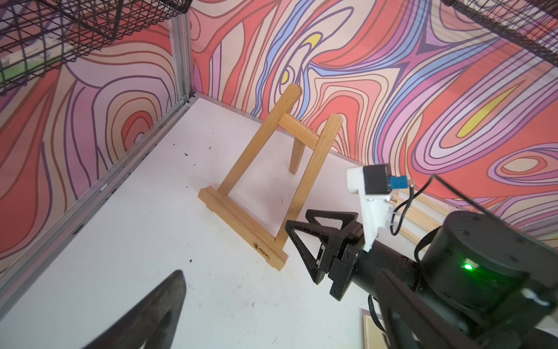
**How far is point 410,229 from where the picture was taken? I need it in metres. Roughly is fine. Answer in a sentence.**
The distance from the camera to point 410,229 is 0.52m.

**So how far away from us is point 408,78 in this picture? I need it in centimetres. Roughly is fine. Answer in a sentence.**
The distance between the lens and point 408,78 is 46cm.

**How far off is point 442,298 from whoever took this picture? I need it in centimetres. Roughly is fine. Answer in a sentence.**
The distance from the camera to point 442,298 is 18cm.

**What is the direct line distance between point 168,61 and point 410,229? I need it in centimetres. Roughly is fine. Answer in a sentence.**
Point 168,61 and point 410,229 sit about 75cm from each other.

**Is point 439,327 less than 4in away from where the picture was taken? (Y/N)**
Y

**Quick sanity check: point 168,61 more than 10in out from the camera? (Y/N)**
Y

